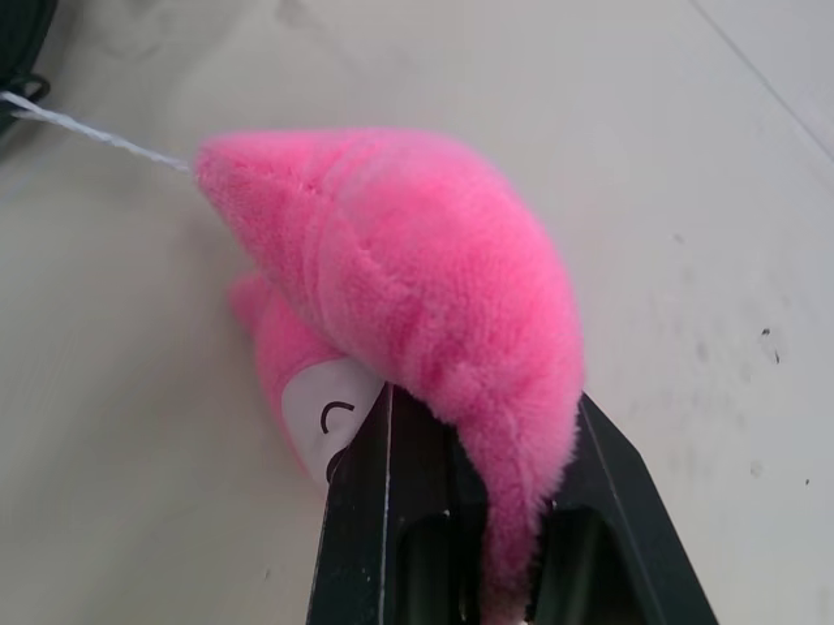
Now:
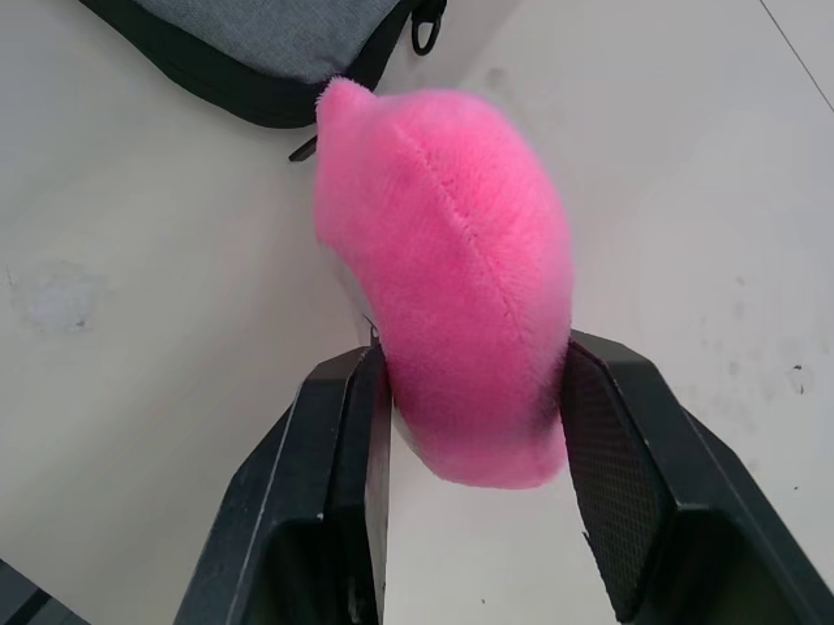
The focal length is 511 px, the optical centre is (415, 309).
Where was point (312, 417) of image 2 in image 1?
on the gripper
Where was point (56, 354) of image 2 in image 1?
out of view
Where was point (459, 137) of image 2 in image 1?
moved
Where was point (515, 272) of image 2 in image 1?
moved
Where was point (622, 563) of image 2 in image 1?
on the gripper
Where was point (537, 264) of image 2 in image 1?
moved
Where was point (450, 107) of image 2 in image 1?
moved
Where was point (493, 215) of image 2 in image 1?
moved
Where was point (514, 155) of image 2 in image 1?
moved
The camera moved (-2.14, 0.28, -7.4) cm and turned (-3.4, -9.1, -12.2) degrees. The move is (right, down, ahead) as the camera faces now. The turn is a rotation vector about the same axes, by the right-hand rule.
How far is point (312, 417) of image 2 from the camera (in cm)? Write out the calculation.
Match in image 1: it moves with the camera, so can't triangulate
Depth by eye ≈ 6.7 cm
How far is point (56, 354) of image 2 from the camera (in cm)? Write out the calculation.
Match in image 1: out of view, so can't triangulate
Depth by eye ≈ 17.2 cm
